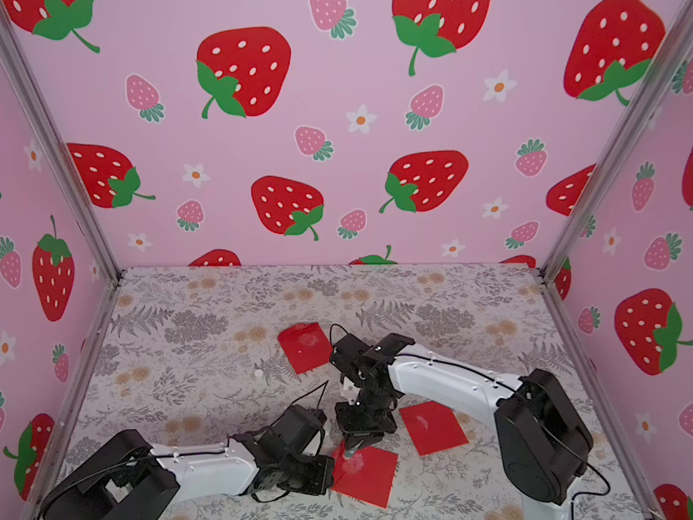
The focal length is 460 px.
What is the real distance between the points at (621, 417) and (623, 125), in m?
0.618
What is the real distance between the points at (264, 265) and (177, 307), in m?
0.260
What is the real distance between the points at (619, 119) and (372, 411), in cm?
80.3
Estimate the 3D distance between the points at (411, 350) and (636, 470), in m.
0.656
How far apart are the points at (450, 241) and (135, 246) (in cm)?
83.1
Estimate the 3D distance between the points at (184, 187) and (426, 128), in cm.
56.1
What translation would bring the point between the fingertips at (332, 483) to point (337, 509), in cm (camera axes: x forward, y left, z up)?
-2.2, -0.8, -4.0
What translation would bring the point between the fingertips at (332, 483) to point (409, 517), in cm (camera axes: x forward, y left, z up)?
-3.4, -14.1, -5.1
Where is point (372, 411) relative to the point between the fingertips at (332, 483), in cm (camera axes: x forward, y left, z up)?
-10.8, -6.3, 15.9
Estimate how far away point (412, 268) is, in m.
1.251
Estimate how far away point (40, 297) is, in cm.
94.5
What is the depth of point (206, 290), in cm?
120.0
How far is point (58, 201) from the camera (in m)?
1.041
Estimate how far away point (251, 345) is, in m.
1.090
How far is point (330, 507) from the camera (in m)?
0.852
